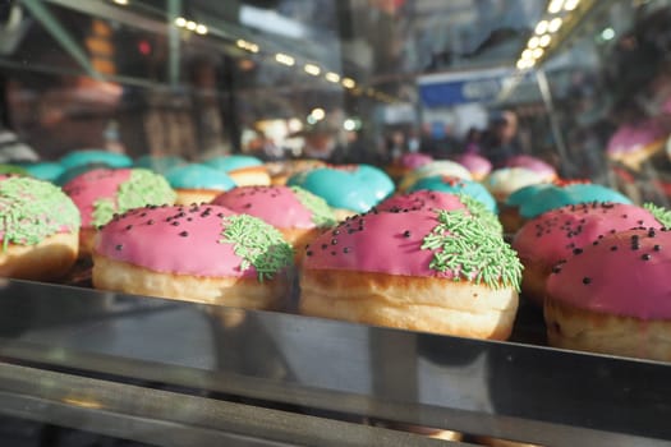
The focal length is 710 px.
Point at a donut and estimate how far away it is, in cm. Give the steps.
Location: (414, 273)
Edge pixels: (304, 266), (516, 281)
Size in pixels = √((516 − 304)² + (281 − 266)²) = 213 px
Actual size ≈ 9.1 cm
Distance = focal length × actual size ÷ size in pixels = 710 × 9.1 ÷ 213 = 30.3 cm
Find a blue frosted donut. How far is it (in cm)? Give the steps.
Location: (458, 189)
Edge pixels: (417, 181), (493, 198)
Size in pixels = √((493 − 417)² + (198 − 181)²) = 78 px
Actual size ≈ 5.7 cm
Distance = focal length × actual size ÷ size in pixels = 710 × 5.7 ÷ 78 = 51.9 cm
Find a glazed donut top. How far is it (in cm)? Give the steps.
Location: (418, 248)
Edge pixels: (311, 243), (515, 256)
Size in pixels = √((515 − 311)² + (256 − 243)²) = 204 px
Actual size ≈ 8.9 cm
Distance = focal length × actual size ÷ size in pixels = 710 × 8.9 ÷ 204 = 31.0 cm
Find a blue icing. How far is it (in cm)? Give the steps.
Location: (569, 198)
Edge pixels: (520, 206), (628, 198)
Size in pixels = √((628 − 520)² + (206 − 198)²) = 108 px
Actual size ≈ 7.3 cm
Distance = focal length × actual size ÷ size in pixels = 710 × 7.3 ÷ 108 = 48.0 cm
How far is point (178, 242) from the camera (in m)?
0.331
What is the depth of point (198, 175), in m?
0.539
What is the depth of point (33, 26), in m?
0.705
